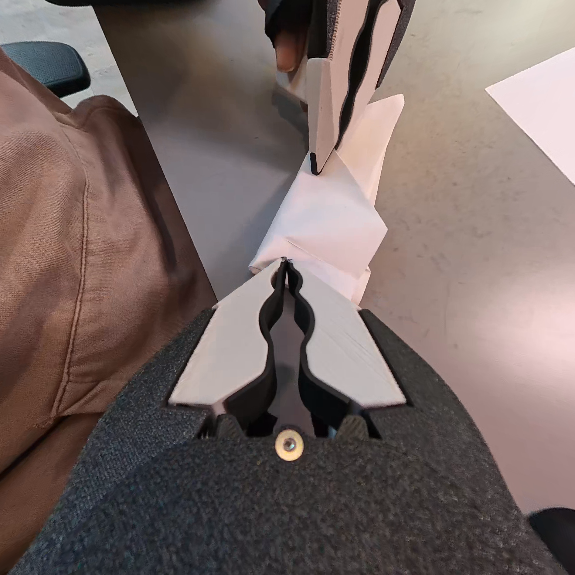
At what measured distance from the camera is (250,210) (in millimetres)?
185

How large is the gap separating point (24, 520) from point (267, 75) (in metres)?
0.352

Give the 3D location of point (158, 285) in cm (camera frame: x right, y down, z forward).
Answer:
(-10.0, -0.1, 18.8)

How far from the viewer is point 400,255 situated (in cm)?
17.9

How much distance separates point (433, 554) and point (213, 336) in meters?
0.072

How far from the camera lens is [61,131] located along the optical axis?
181mm

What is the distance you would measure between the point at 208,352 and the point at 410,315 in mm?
142

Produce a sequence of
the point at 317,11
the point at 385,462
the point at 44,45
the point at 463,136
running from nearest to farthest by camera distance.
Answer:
the point at 385,462 < the point at 317,11 < the point at 463,136 < the point at 44,45

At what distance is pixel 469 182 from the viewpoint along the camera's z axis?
195mm

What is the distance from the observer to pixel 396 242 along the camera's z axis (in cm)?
18.1

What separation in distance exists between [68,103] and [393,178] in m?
1.356

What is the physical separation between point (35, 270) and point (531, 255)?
32.1 centimetres

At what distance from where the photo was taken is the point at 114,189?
0.203m

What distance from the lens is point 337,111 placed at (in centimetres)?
15.8

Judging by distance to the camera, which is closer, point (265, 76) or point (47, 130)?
point (47, 130)

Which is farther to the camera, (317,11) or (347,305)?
(317,11)

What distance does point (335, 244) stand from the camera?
0.168 m

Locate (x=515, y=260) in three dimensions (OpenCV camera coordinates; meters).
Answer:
(0.168, -0.020, 0.179)

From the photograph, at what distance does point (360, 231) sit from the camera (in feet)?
0.564

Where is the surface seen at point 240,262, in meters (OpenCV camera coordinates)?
(-0.034, -0.018, 0.175)

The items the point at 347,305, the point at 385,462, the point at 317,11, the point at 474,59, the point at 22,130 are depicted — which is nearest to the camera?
the point at 385,462

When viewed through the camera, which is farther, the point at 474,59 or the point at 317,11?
the point at 474,59
